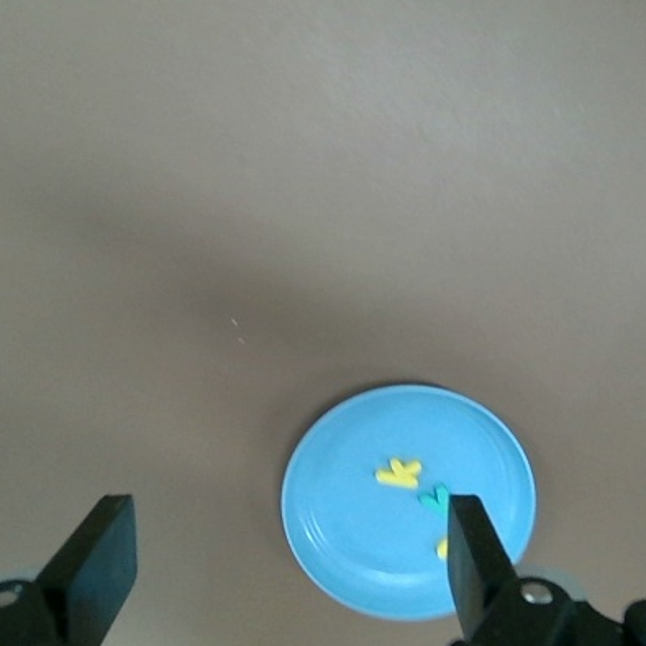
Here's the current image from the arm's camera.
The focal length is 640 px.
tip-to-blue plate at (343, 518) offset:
right: 20 millimeters, down: 164 millimeters, forward: 337 millimeters
